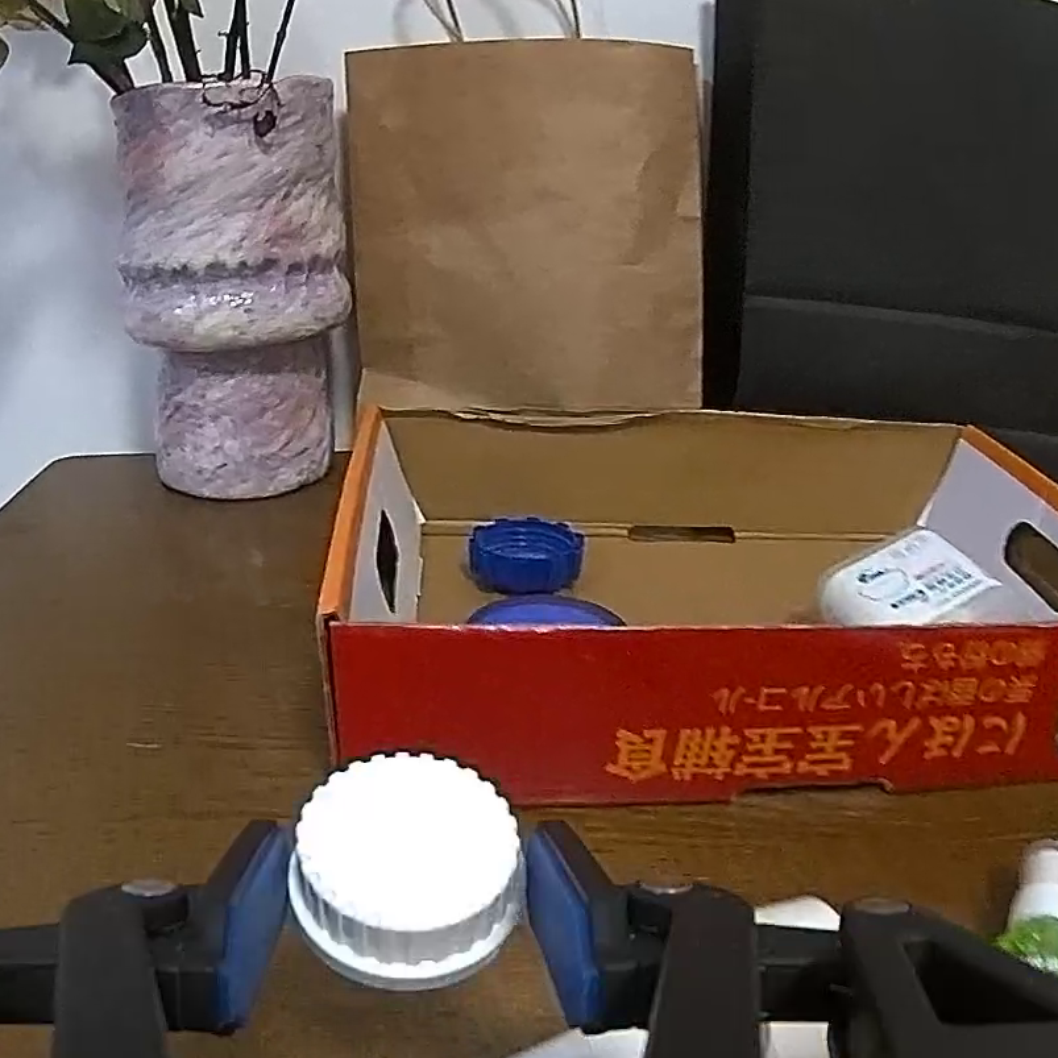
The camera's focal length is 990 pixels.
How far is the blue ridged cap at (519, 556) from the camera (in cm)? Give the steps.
Real size ≈ 5.3 cm
Edges: (468, 556), (583, 556)
Size in the image = 583 − 468 = 115 px
Distance = focal length × real size / size in the image = 990 × 5.3 / 115 = 45.6 cm
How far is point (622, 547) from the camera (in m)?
0.503
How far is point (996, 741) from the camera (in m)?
0.304
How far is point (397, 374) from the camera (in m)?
0.589
